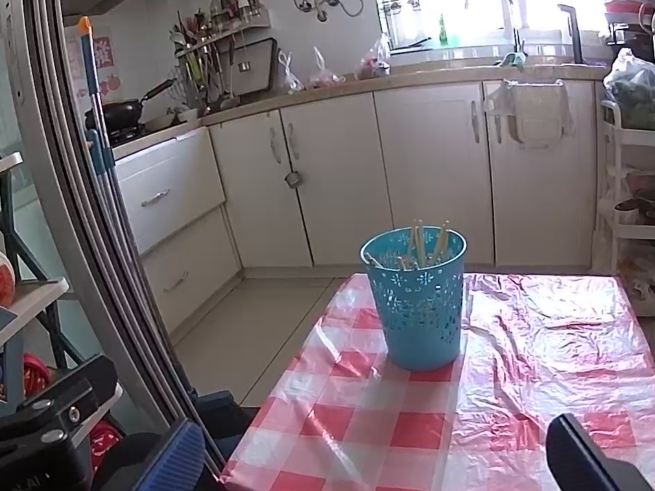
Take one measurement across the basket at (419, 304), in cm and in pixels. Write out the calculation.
True size ≈ 10.8 cm
Edge pixels: (373, 297), (462, 302)
Size in pixels = √((462 − 373)² + (302 − 297)²) = 89 px
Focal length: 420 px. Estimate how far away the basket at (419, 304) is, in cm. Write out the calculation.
Distance = focal length × true size / size in pixels = 420 × 10.8 / 89 = 51.0 cm
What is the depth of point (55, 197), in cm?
43.2
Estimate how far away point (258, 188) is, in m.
1.61
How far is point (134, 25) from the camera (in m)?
1.56
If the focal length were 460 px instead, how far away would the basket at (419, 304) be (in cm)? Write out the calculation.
Distance = focal length × true size / size in pixels = 460 × 10.8 / 89 = 55.8 cm
